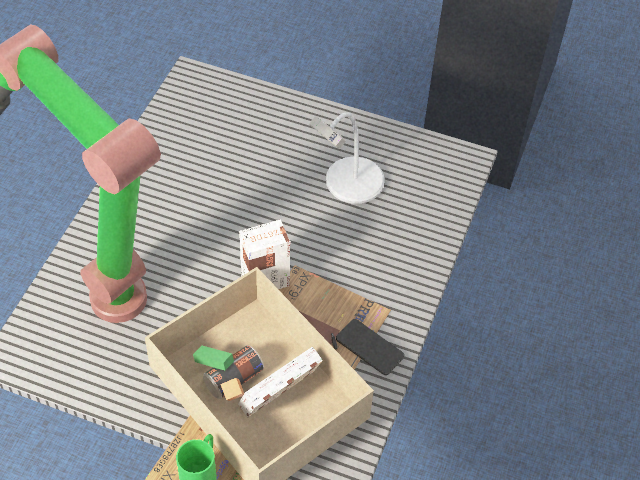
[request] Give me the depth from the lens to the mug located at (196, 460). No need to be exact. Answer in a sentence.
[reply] The depth of the mug located at (196, 460) is 8 ft.
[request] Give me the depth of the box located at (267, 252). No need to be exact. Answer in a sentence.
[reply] The depth of the box located at (267, 252) is 8 ft.
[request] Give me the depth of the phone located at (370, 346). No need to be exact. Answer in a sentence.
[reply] The depth of the phone located at (370, 346) is 8 ft.
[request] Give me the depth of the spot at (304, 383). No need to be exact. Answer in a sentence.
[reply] The depth of the spot at (304, 383) is 8 ft.
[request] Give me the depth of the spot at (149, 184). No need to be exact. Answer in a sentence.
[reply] The depth of the spot at (149, 184) is 9 ft.
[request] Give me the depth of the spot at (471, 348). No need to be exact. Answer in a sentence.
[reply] The depth of the spot at (471, 348) is 12 ft.
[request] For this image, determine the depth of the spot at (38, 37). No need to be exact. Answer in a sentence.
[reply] The spot at (38, 37) has a depth from the camera of 8 ft.
